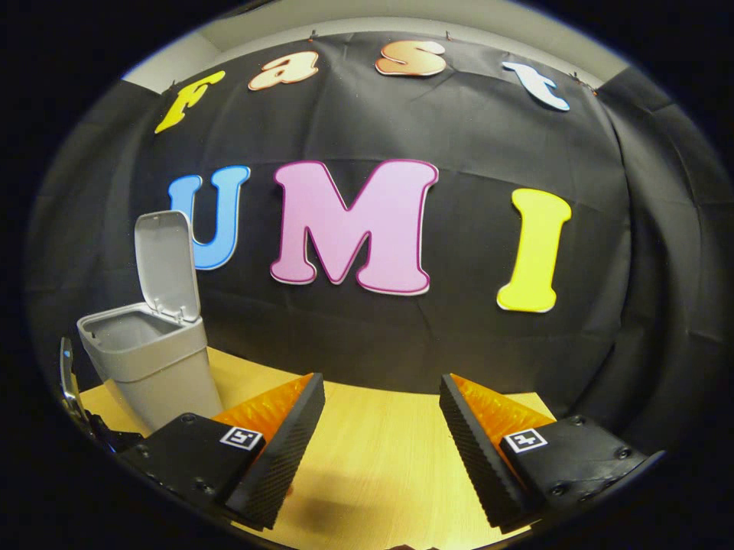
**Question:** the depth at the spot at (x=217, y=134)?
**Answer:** approximately 493 millimeters

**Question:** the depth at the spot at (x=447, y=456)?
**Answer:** approximately 340 millimeters

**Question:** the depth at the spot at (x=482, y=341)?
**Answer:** approximately 515 millimeters

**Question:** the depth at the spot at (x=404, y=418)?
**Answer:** approximately 484 millimeters

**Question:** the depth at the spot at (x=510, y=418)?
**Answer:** approximately 77 millimeters

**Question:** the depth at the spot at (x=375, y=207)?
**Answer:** approximately 486 millimeters

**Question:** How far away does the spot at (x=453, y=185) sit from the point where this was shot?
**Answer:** approximately 460 millimeters

